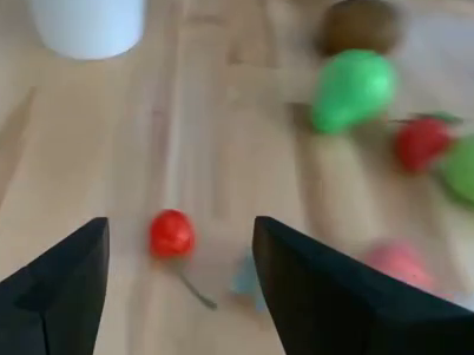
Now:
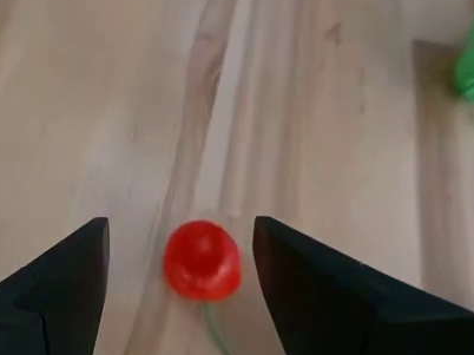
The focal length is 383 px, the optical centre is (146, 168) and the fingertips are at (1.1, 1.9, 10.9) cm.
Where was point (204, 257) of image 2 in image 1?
[173, 230]
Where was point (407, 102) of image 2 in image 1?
[287, 139]
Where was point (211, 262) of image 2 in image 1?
[178, 231]
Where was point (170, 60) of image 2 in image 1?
[135, 130]
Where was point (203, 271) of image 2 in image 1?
[173, 237]
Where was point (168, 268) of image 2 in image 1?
[152, 241]
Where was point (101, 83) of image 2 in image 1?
[92, 146]
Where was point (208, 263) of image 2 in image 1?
[176, 232]
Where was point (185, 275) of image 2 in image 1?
[162, 241]
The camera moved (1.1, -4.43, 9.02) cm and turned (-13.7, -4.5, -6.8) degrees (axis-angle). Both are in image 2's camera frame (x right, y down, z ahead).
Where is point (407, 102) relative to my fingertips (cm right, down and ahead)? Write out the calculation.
In image 1: (287, 139)
Lens distortion: small
With the camera's turn undone = (287, 139) rotated by (13.7, 4.5, 6.8) degrees = (338, 61)
Parallax in x = 338 - 407 = -69 px
Pixels from centre = 338 - 146 = 192 px
Depth = (focal length * move right - pixels from centre * move ahead) / parallax = (383 * 1.1 - 192 * 9.02) / (-69) = (421.3 - 1731.84) / (-69) = -1310.54 / (-69) = 19.0 cm
Right of the camera ~ 13.1 cm
Down from the camera ~ -3.3 cm
From the fingertips = (right, down, depth) - fingertips = (13.1, -3.3, 19.0) - (1.1, 1.9, 10.9) = (12.0, -5.2, 8.1) cm
If I closed now, would that point be between the fingertips? no
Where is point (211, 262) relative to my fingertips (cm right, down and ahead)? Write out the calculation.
In image 1: (178, 231)
Lens distortion: small
With the camera's turn undone = (178, 231) rotated by (13.7, 4.5, 6.8) degrees = (206, 144)
Parallax in y = 144 - 262 = -118 px
Pixels from centre = 144 - 168 = -24 px
Depth = (focal length * move down - pixels from centre * move ahead) / parallax = (383 * (-4.43) - (-24) * 9.02) / (-118) = (-1696.69 - (-216.48)) / (-118) = -1480.21 / (-118) = 12.5 cm
Right of the camera = (x - centre x) * depth / focal length = (211 - 146) * 12.5 / 383 = 2.1 cm
Down from the camera = (y - centre y) * depth / focal length = (262 - 168) * 12.5 / 383 = 3.1 cm
From the fingertips = (right, down, depth) - fingertips = (2.1, 3.1, 12.5) - (1.1, 1.9, 10.9) = (1.0, 1.2, 1.6) cm
If I closed now, would that point be between the fingertips? maybe
